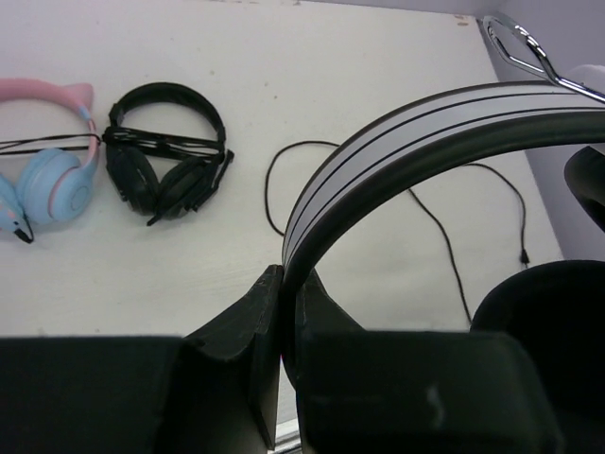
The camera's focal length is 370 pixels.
1. What's the minimum gripper opening that fits around the headphones at pixel <190, 183>? Round it.
Around 17 cm across.
2. Using depth, how far is the curved headband at pixel <74, 96> from the headphones at pixel <190, 183>? Round it.
The distance is about 20 cm.
3. Work out how far the headphones at pixel <190, 183> is from the camera's viewpoint. Round it.
47 cm.
